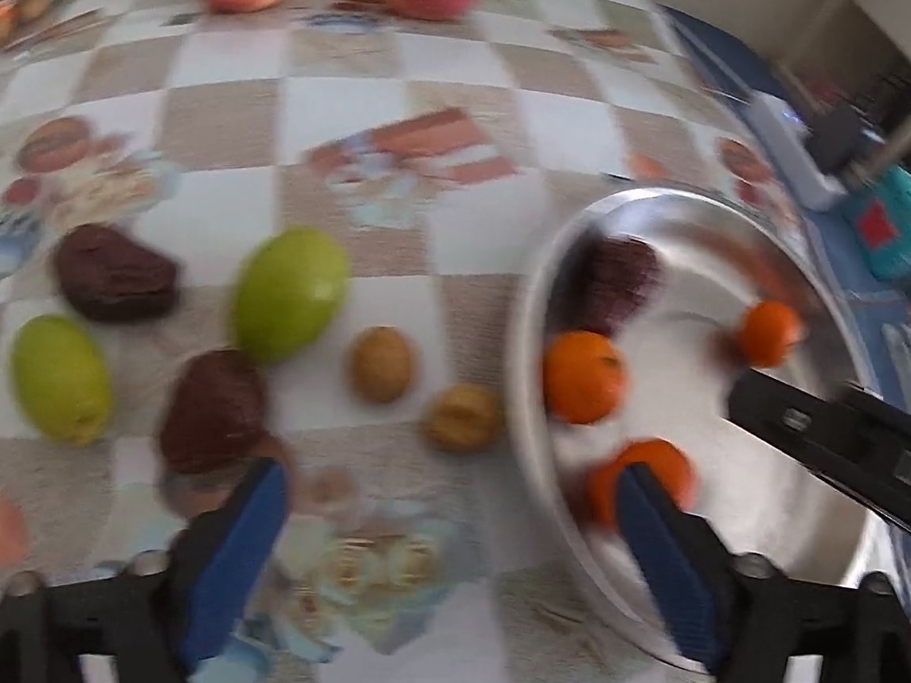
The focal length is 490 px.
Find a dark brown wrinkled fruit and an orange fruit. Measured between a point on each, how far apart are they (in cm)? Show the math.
Dark brown wrinkled fruit: pixel (108, 277), depth ≈ 14.4 cm
Orange fruit: pixel (586, 374), depth ≈ 16.9 cm
Gap in the image plane ≈ 17.4 cm
Depth gap = 16.9 − 14.4 = 2.5 cm
Total distance = √(gap in the image plane² + depth gap²) = √(17.4² + 2.5²) = 17.6 cm
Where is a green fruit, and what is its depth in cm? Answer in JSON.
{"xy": [60, 374], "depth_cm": 11.9}
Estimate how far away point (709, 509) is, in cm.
18.8
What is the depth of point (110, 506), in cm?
13.4
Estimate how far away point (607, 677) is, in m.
0.147
